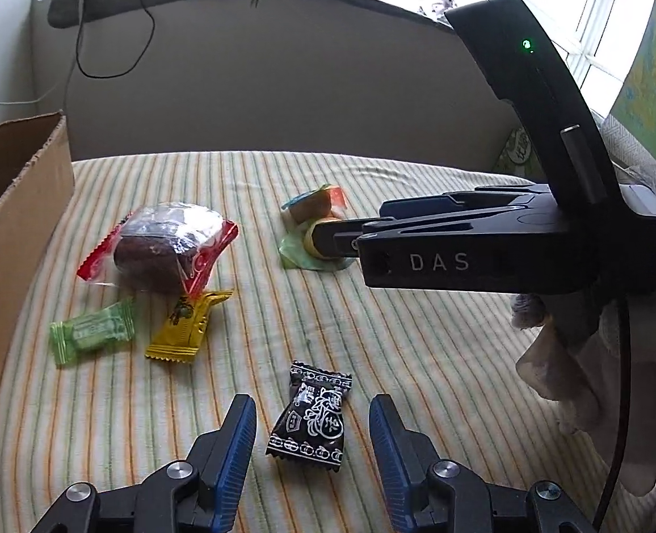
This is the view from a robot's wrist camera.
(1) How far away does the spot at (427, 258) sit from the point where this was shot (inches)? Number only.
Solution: 4.2
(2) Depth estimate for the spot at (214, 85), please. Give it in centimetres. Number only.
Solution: 56.2
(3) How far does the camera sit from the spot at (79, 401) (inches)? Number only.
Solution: 4.4
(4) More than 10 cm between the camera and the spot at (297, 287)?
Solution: yes
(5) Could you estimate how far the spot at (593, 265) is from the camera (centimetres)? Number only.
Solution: 8.3
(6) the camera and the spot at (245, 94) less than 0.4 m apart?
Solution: no
